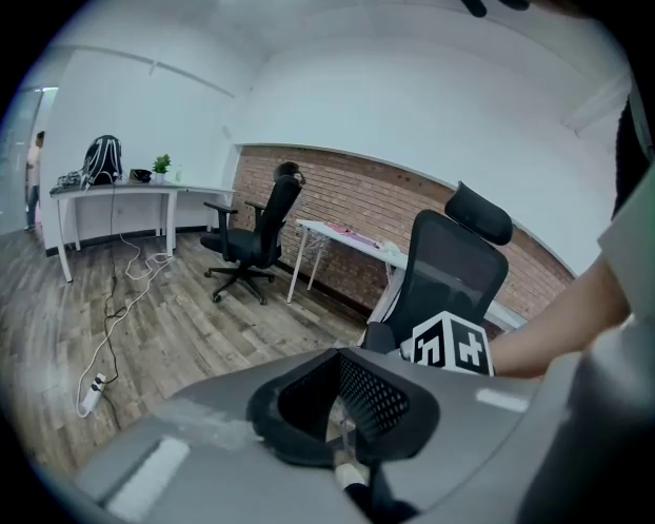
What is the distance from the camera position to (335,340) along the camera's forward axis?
3.738ft

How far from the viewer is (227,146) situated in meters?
1.824

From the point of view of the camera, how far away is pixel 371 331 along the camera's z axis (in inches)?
15.08

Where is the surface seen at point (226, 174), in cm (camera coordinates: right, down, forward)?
(-148.4, -130.6, 199.7)

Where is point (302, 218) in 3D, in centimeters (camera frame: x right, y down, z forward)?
(-27.0, -47.1, 169.8)

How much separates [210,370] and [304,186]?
1741 millimetres

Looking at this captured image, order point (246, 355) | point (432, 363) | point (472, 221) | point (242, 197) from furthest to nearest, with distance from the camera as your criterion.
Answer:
1. point (242, 197)
2. point (246, 355)
3. point (472, 221)
4. point (432, 363)

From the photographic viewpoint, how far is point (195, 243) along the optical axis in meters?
1.788

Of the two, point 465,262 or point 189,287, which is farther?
point 189,287

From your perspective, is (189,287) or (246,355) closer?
(246,355)

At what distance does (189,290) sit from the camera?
3.469 ft

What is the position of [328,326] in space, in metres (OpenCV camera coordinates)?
(0.002, 0.535, 1.256)

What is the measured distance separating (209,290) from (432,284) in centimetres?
153.2

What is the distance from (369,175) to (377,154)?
20.9 centimetres

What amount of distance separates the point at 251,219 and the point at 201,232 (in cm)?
93.1

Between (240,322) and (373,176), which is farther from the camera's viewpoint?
(373,176)

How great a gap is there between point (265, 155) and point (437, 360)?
7.886 ft

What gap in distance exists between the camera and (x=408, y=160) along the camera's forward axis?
1062 millimetres

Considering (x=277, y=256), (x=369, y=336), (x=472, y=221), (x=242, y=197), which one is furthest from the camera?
(x=242, y=197)

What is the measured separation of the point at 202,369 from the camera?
0.603 meters

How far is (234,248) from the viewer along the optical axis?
101.4cm

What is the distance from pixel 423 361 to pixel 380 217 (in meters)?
1.378

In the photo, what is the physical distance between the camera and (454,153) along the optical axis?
0.886m
